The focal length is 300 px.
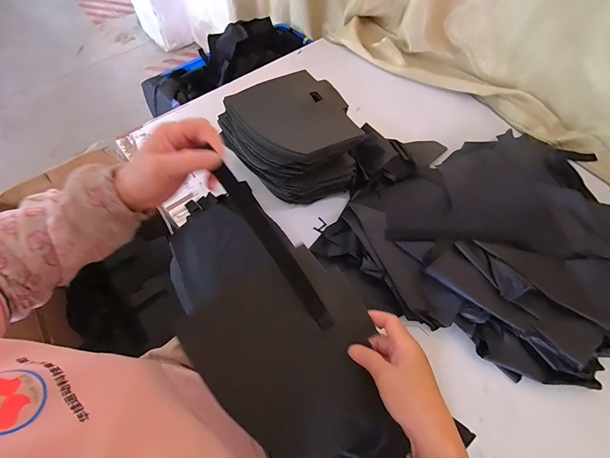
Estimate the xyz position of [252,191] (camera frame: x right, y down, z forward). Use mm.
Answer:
(-114, -79, 649)

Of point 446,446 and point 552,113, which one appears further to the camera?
point 552,113

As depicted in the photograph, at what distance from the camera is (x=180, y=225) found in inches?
24.40

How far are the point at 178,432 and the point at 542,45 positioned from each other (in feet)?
3.341

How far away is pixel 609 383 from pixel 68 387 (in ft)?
2.305

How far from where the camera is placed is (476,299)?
1.641 feet

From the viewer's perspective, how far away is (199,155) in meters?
0.293

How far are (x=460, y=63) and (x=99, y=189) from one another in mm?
978

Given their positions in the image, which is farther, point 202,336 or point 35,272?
point 202,336

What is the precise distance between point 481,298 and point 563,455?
233 mm

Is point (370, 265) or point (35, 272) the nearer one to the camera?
point (35, 272)

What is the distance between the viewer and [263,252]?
0.611 metres

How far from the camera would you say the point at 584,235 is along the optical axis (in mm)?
531

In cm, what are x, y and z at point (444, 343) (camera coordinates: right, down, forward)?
(23.1, 19.0, 50.6)

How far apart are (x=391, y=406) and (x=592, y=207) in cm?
55.3

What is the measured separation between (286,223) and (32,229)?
0.396 m

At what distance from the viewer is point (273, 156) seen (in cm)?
55.2

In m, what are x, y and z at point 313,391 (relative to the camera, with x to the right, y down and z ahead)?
(0.014, 0.294, 0.546)

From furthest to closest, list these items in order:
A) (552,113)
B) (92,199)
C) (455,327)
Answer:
(552,113), (455,327), (92,199)

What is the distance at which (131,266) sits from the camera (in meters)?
1.025

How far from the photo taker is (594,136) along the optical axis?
73.1cm

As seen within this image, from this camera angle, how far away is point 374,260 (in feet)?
1.794

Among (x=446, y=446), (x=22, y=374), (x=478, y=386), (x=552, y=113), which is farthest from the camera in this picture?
(x=552, y=113)
